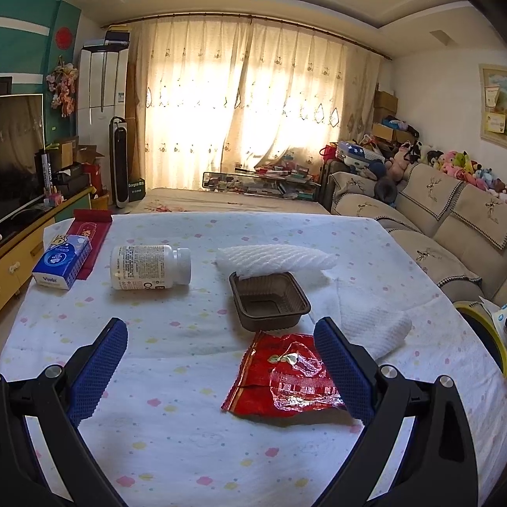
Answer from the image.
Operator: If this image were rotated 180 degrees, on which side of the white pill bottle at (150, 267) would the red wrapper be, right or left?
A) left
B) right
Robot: A)
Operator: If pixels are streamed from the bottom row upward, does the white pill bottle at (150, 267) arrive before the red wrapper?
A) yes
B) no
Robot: B)
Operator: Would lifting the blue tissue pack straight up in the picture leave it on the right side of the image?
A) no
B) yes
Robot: A)
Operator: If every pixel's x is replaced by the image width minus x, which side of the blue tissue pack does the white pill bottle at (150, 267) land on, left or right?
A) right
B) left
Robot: B)
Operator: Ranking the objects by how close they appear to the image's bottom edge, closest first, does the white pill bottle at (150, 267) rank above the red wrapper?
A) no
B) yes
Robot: A)
